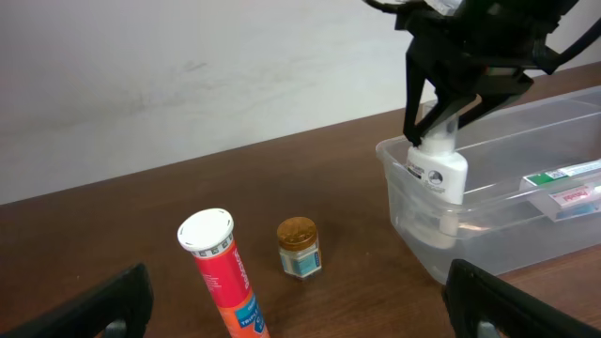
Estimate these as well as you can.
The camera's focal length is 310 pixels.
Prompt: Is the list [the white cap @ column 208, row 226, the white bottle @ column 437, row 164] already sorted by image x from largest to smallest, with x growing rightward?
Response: No

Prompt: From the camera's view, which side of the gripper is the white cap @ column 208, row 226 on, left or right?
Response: Left

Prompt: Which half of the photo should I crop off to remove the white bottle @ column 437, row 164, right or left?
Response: Right

